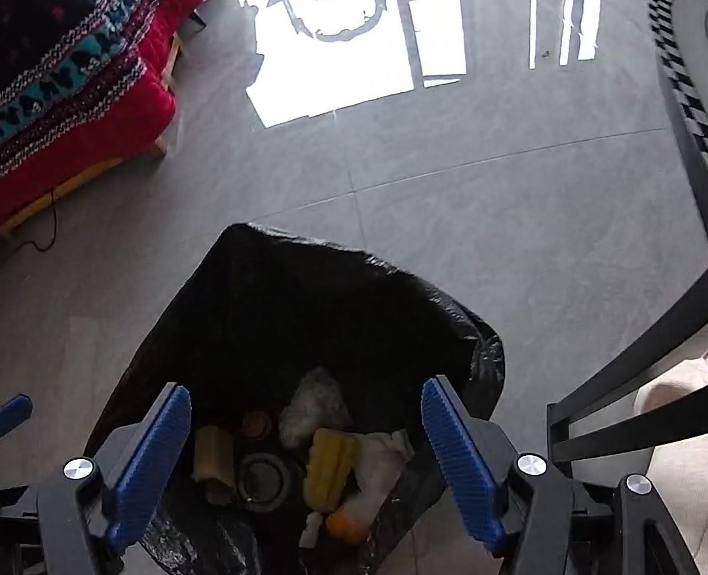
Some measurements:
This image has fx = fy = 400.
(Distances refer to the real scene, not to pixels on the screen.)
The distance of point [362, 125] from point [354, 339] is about 51.5 cm.
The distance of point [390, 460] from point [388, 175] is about 48.3 cm.
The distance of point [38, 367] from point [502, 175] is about 104.4 cm.
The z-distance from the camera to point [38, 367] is 69.6 cm.
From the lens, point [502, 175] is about 65.8 cm away.
